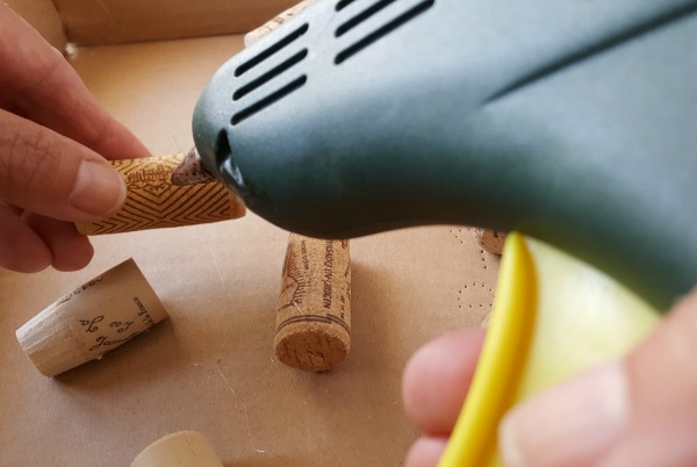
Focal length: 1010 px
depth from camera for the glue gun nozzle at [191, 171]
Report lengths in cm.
25.5 cm
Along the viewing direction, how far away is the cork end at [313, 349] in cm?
30.7 cm
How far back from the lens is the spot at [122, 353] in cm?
33.2 cm
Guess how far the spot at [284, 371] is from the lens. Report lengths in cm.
32.2 cm
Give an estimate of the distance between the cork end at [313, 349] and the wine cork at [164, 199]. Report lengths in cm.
6.4 cm
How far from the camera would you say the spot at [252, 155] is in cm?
21.7 cm
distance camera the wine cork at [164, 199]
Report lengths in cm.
29.2 cm
